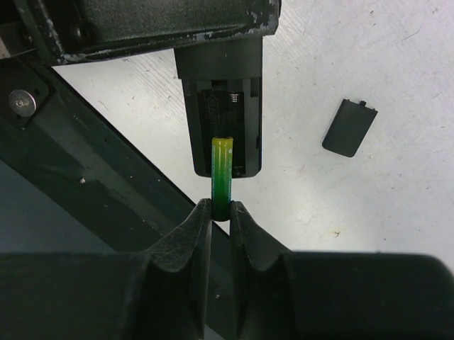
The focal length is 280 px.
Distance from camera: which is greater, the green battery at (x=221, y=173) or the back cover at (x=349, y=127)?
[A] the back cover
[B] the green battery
A
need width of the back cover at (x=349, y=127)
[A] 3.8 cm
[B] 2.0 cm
A
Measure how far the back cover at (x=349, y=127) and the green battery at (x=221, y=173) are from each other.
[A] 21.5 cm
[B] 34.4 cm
A
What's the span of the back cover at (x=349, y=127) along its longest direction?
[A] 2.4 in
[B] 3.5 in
A
